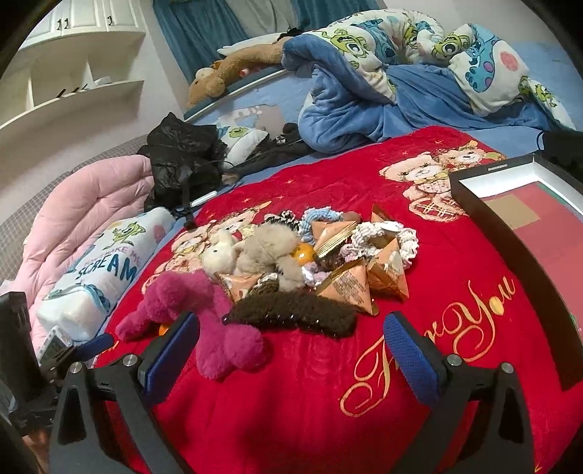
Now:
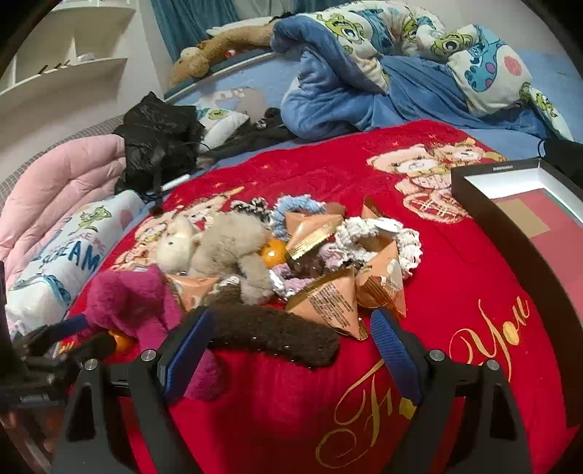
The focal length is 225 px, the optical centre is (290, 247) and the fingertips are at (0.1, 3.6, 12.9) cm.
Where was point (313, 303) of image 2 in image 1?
[335, 286]
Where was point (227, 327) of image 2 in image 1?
[271, 308]
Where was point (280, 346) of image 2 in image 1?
[312, 320]
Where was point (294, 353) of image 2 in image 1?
[322, 324]
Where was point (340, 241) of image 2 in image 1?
[355, 242]
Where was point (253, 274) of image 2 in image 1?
[288, 270]
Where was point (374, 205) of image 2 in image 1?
[382, 211]
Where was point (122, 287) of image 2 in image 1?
[182, 283]
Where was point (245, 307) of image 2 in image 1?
[283, 294]
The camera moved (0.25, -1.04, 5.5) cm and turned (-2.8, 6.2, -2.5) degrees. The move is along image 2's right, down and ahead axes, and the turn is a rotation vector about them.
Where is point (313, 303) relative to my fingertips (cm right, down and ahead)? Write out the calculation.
Match in image 1: (335, 286)
Lens distortion: small
Without the rotation = (335, 286) rotated by (2.8, -6.2, 2.5) degrees = (308, 276)
Disparity in y = 276 − 303 = -27 px
Pixels from centre = 276 − 247 = 29 px
Depth = (focal length × move down − pixels from centre × move ahead) ÷ disparity = (225 × (-1.04) − 29 × 5.5) ÷ (-27) = (-234 − 159.5) ÷ (-27) = -393.5 ÷ (-27) = 14.6 cm
Right of the camera ≈ 1.5 cm
Down from the camera ≈ 3.8 cm
From the fingertips = (right, down, depth) − fingertips = (1.5, 3.8, 14.6) − (0.1, 3.6, 12.9) = (1.4, 0.2, 1.7) cm
Between the fingers? no
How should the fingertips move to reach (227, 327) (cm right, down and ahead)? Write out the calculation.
Match in image 1: (271, 308)
Lens distortion: too large to triangulate
Estimated depth ≈ 14.5 cm
Right of the camera ≈ -4.3 cm
Down from the camera ≈ 5.6 cm
From the fingertips = (right, down, depth) − fingertips = (-4.3, 5.6, 14.5) − (0.1, 3.6, 12.9) = (-4.4, 2.0, 1.6) cm
Between the fingers? no
